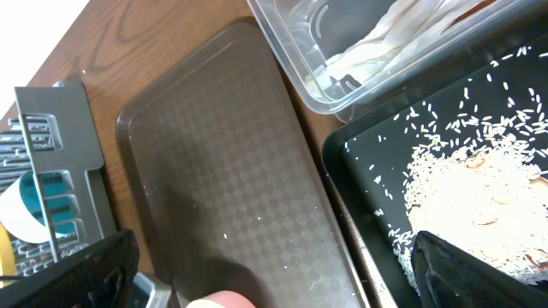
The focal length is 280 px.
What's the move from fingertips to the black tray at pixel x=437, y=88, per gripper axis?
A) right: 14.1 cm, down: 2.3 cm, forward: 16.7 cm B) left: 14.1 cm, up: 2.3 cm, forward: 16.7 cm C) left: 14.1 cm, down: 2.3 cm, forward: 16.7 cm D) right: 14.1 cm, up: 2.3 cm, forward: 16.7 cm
D)
